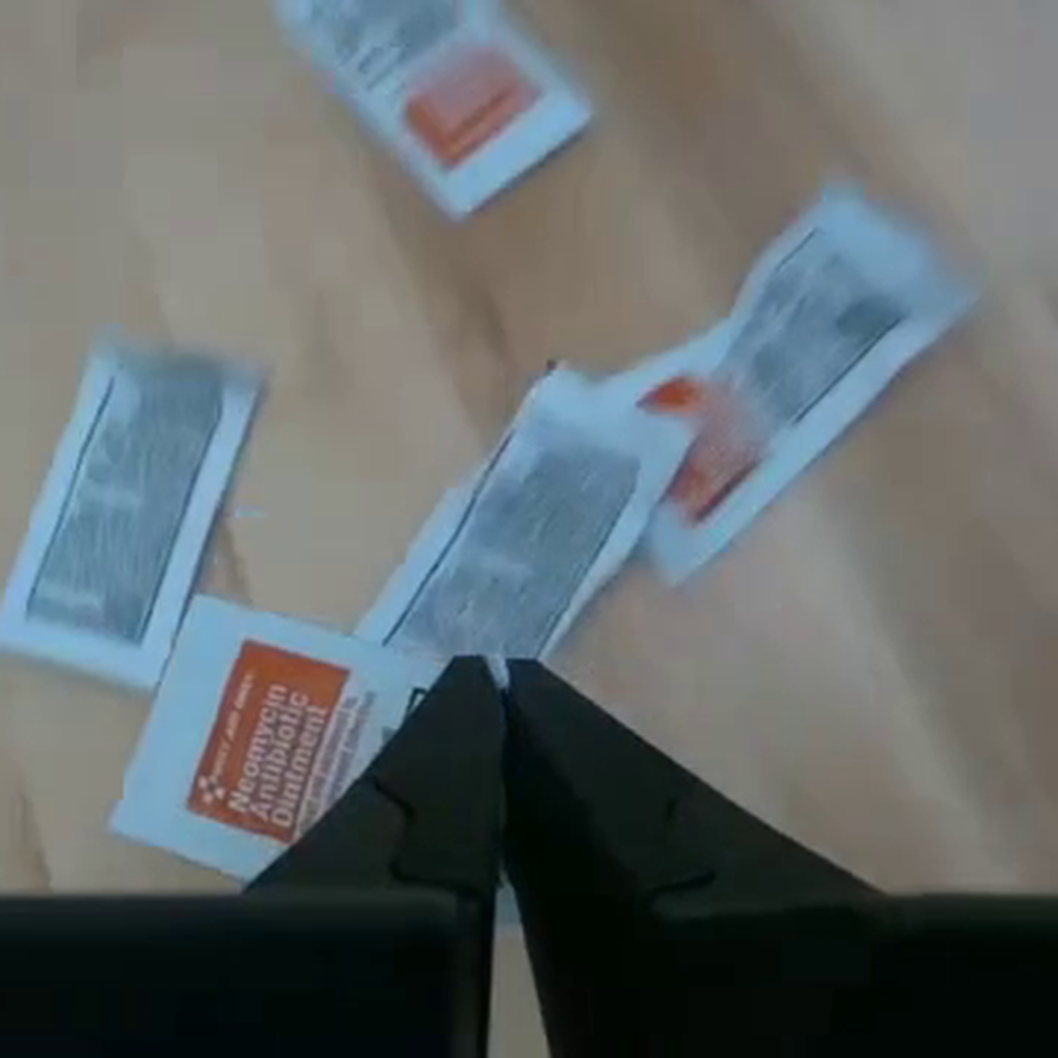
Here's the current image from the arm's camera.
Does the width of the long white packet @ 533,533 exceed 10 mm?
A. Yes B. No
A. Yes
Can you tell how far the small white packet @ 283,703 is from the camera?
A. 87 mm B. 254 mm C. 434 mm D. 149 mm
D. 149 mm
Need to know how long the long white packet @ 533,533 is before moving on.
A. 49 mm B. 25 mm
A. 49 mm
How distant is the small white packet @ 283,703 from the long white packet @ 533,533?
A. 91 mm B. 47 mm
B. 47 mm
